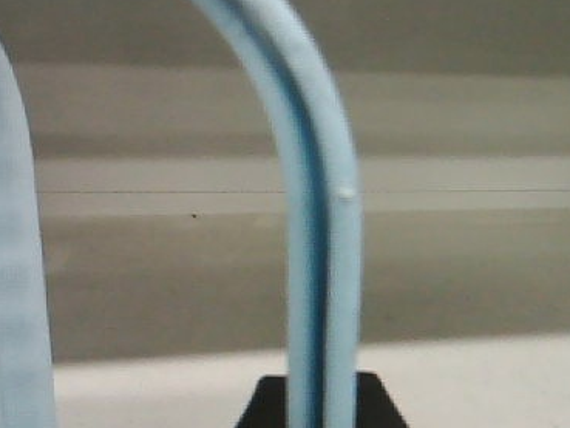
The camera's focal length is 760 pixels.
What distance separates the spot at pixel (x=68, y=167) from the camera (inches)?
Roughly 24.8 inches.
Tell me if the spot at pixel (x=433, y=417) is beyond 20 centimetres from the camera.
Yes.
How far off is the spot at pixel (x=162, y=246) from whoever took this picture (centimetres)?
Roughly 61.3 centimetres.
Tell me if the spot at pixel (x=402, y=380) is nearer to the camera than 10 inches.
No.
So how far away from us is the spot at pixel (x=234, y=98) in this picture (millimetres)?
Roughly 619 millimetres.
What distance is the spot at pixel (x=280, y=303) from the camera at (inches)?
Roughly 22.4 inches.
